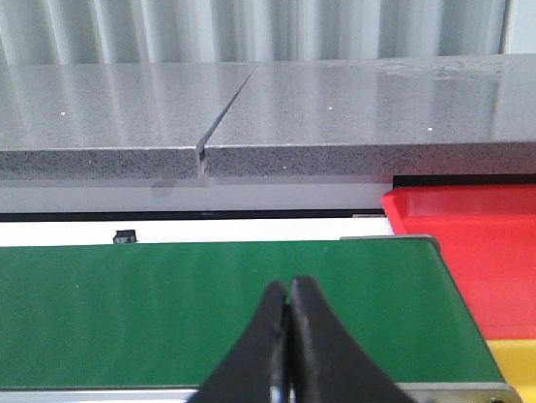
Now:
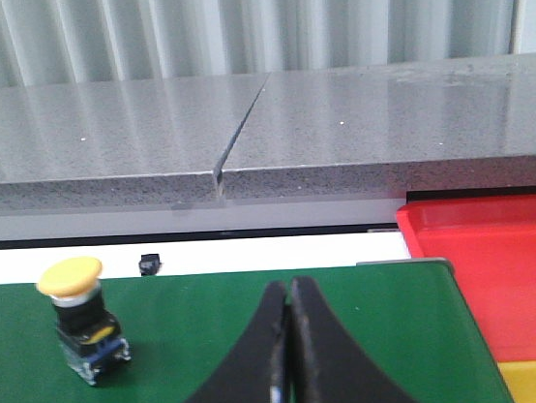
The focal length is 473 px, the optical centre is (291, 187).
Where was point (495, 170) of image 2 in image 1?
[484, 157]
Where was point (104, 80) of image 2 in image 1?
[89, 63]
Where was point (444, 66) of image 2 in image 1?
[434, 62]
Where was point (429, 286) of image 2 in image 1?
[414, 261]
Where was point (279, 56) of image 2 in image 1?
[269, 46]
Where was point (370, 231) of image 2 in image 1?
[354, 216]
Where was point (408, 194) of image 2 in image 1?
[395, 178]
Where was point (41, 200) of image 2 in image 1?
[13, 170]
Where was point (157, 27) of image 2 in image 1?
[145, 10]
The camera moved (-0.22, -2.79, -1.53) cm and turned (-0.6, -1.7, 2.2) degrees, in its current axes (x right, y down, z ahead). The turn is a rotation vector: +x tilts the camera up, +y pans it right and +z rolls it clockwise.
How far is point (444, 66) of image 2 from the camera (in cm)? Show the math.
Match in image 1: (434, 62)
Lens distortion: small
Corrected for the turn = (434, 62) rotated by (0.6, 1.7, -2.2) degrees = (445, 50)
Parallax in y = 50 - 66 = -16 px
Pixels from centre = 50 - 187 = -137 px
Depth = (focal length * move down - pixels from centre * move ahead) / parallax = (473 * (-2.79) - (-137) * (-1.53)) / (-16) = (-1319.67 - 209.61) / (-16) = -1529.28 / (-16) = 95.6 cm
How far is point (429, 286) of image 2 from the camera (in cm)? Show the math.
Match in image 1: (414, 261)
Lens distortion: small
Corrected for the turn = (414, 261) rotated by (0.6, 1.7, -2.2) degrees = (432, 251)
Parallax in y = 251 - 286 = -35 px
Pixels from centre = 251 - 187 = 64 px
Depth = (focal length * move down - pixels from centre * move ahead) / parallax = (473 * (-2.79) - 64 * (-1.53)) / (-35) = (-1319.67 - (-97.92)) / (-35) = -1221.75 / (-35) = 34.9 cm
